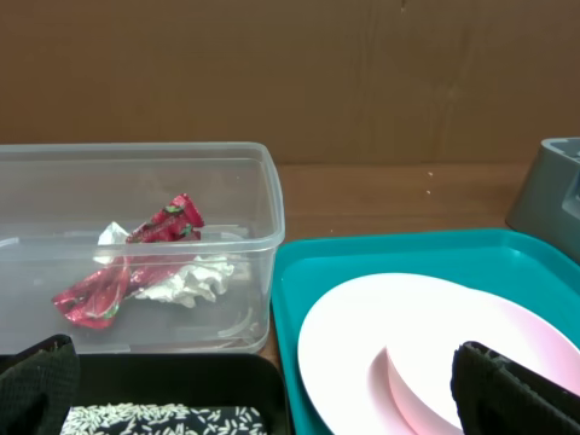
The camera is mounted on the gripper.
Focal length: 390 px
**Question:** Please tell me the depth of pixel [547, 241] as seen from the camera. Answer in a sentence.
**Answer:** The camera's distance to pixel [547, 241] comes out to 43.8 cm.

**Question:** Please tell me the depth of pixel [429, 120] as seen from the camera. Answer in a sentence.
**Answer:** The camera's distance to pixel [429, 120] comes out to 61.3 cm.

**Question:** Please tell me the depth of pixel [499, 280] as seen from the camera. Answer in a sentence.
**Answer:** The camera's distance to pixel [499, 280] comes out to 39.2 cm.

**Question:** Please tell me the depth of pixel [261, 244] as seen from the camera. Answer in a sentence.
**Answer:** The camera's distance to pixel [261, 244] comes out to 24.4 cm.

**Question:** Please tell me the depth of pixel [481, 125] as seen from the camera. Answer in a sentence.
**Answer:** The camera's distance to pixel [481, 125] comes out to 62.6 cm.

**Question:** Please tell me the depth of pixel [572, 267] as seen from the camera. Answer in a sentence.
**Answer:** The camera's distance to pixel [572, 267] comes out to 39.5 cm.

